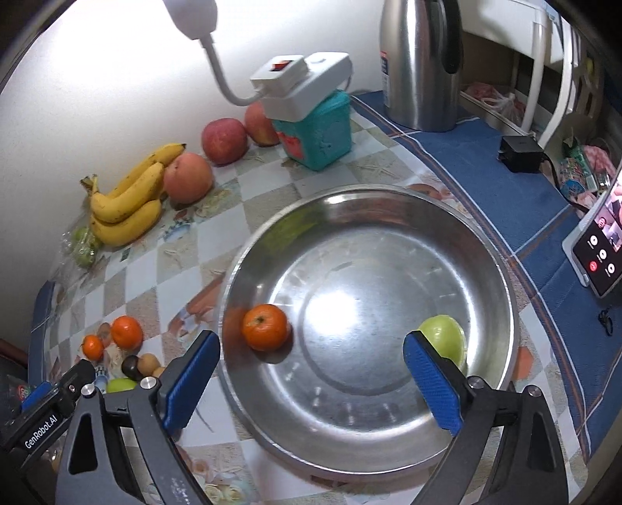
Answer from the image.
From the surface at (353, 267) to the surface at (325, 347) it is 7 centimetres.
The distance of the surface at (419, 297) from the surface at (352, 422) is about 11 centimetres.
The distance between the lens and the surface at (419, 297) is 18 centimetres.
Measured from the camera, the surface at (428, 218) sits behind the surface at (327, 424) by 4 centimetres.
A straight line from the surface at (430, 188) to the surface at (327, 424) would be 25 centimetres long.
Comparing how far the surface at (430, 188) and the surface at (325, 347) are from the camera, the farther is the surface at (430, 188).
